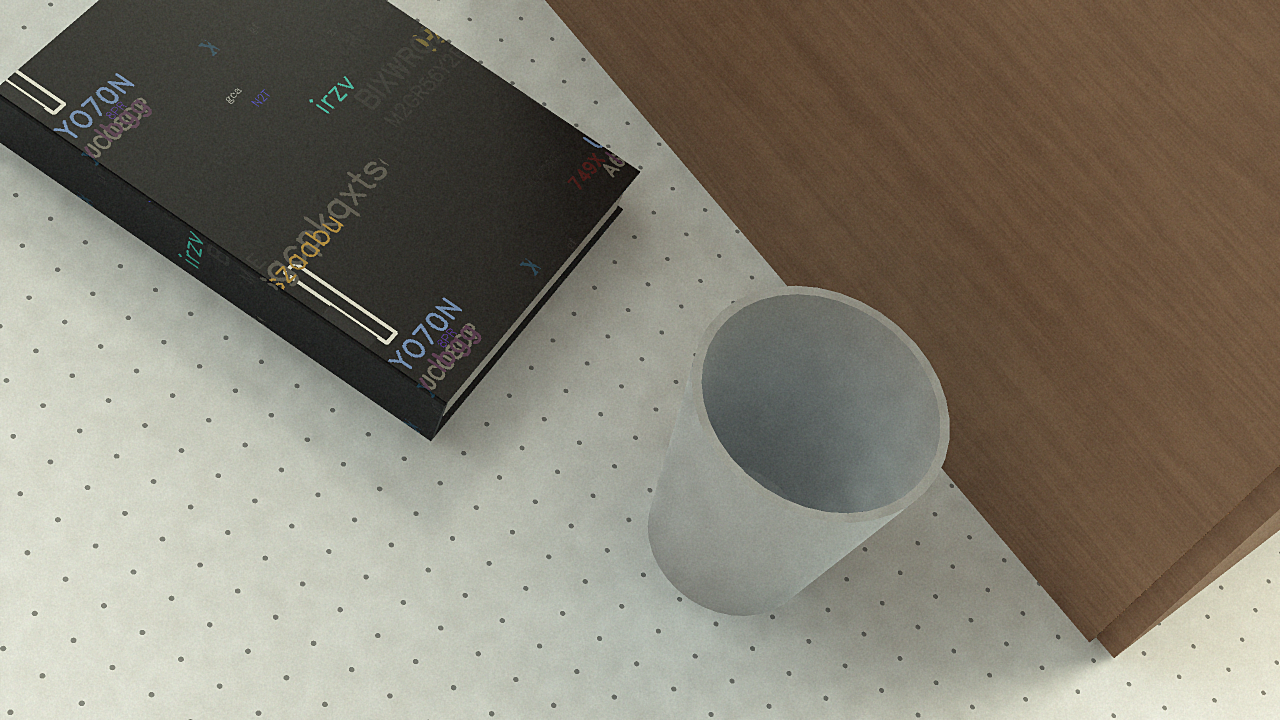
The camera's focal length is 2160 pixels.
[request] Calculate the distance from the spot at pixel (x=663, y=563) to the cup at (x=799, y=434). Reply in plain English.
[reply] I get 6.0 centimeters.
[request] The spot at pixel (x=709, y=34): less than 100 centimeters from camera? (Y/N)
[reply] Y
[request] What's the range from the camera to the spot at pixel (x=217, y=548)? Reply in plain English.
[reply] It's roughly 64.9 centimeters from the lens.
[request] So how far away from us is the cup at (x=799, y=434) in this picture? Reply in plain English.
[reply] The depth is 69.2 centimeters.
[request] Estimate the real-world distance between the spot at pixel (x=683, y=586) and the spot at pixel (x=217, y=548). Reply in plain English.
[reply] About 14.5 centimeters apart.
